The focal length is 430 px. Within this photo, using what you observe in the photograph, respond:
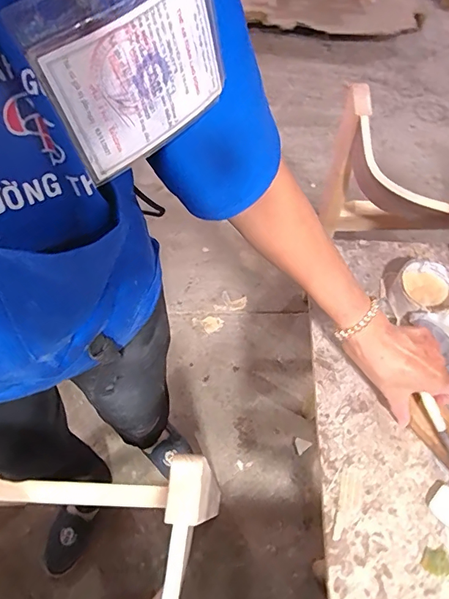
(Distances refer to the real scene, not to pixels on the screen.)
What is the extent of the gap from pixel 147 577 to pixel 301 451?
0.449 m

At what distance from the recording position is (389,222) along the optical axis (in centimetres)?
97.7

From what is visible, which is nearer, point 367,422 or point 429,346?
point 429,346

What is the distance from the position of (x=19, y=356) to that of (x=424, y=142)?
1837 millimetres

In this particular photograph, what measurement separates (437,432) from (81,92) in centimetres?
46.2

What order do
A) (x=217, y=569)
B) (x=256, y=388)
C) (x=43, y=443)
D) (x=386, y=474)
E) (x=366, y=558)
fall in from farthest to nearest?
(x=256, y=388), (x=217, y=569), (x=43, y=443), (x=386, y=474), (x=366, y=558)

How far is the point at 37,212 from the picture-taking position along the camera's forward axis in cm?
21.2

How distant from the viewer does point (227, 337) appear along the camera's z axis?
1277mm

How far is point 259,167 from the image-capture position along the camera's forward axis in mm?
313

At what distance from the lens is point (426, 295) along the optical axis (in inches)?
22.49

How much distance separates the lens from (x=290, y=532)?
3.325ft

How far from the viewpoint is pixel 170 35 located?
0.205 metres

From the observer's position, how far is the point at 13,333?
239 millimetres

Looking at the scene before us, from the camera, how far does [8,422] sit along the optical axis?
1.969 feet

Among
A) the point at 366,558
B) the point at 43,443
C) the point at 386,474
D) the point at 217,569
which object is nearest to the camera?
the point at 366,558

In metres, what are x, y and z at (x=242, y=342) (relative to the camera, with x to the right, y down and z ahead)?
(0.055, 0.127, 1.267)

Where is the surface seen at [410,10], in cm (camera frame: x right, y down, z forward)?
(84.7, -131.1, 190.5)

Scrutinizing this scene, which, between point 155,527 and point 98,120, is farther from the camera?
point 155,527

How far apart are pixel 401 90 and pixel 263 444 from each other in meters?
1.589

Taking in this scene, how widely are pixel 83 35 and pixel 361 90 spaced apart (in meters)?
0.656

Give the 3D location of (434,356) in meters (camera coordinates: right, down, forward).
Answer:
(0.221, 0.060, 0.441)

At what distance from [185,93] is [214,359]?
3.447 ft

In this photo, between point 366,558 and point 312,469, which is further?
point 312,469
